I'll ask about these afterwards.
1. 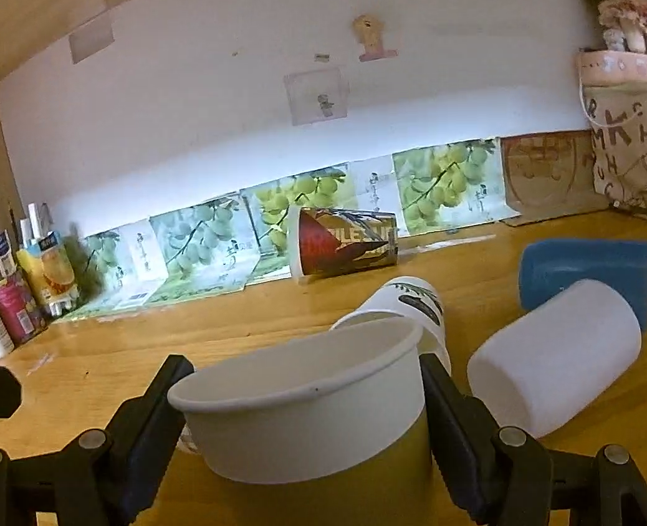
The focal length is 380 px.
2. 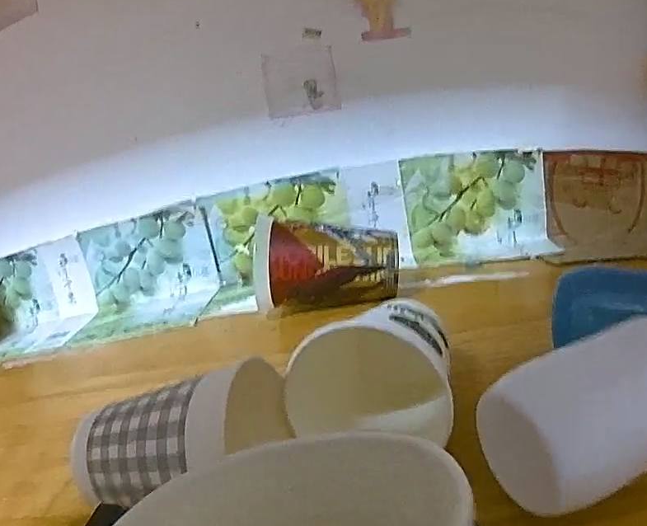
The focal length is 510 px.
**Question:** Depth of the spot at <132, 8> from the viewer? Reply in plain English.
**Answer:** Roughly 18.5 in from the viewpoint.

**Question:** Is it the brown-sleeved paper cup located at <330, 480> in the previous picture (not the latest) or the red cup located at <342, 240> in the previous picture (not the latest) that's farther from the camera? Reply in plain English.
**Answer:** The red cup is the farther one.

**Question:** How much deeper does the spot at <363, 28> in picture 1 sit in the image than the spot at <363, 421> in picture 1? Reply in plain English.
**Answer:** By about 14.1 in.

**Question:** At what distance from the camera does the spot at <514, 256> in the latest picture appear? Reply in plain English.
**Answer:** About 19.2 in from the camera.

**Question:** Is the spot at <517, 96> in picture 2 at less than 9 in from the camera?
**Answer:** nope

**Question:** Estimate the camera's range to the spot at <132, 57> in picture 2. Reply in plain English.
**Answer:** Around 19.1 in.

